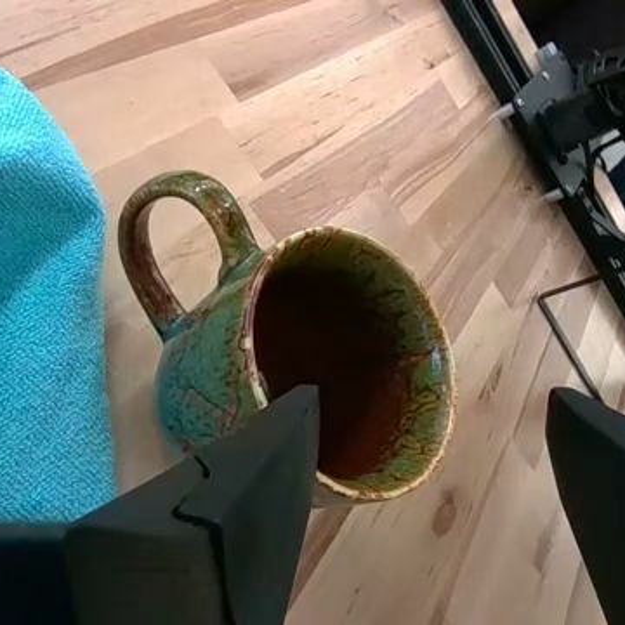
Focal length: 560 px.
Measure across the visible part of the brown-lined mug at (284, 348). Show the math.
Actual size ≈ 14.1 cm
Opposite edges: (136, 292), (453, 412)
Size in pixels = √((453 - 136)² + (412 - 292)²) = 339 px
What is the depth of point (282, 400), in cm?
9.9
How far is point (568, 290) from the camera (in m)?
0.61
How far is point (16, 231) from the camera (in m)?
0.22
